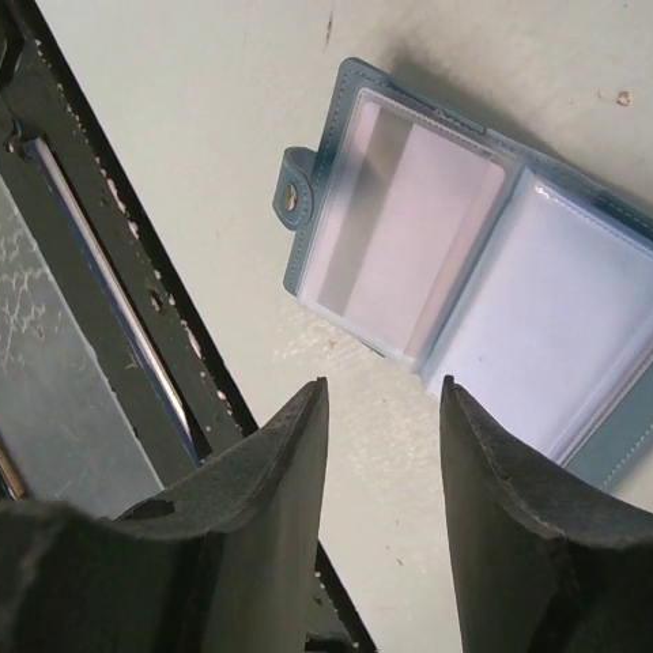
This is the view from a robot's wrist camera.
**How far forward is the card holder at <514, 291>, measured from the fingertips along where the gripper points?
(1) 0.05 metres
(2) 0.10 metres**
1

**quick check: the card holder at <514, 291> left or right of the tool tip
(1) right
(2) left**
1

